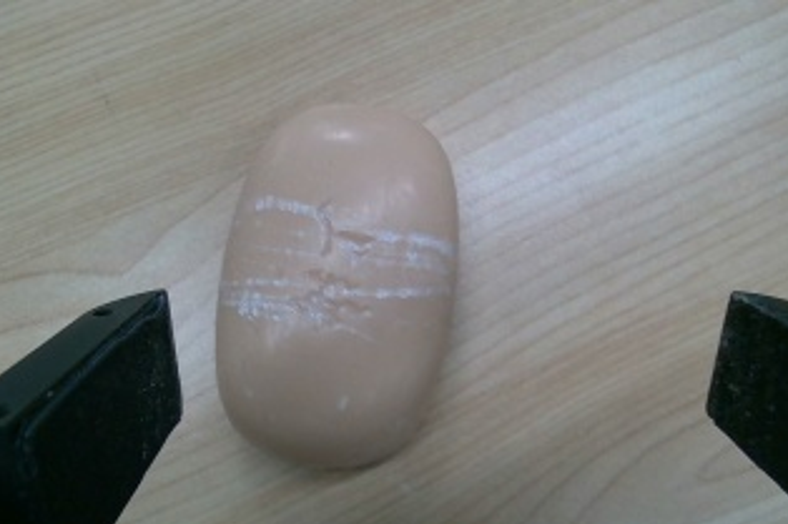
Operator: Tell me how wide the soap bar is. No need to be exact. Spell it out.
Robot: fifty-six millimetres
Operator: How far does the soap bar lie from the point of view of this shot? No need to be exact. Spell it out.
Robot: one hundred twenty-six millimetres
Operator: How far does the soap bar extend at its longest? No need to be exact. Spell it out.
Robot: ninety-one millimetres
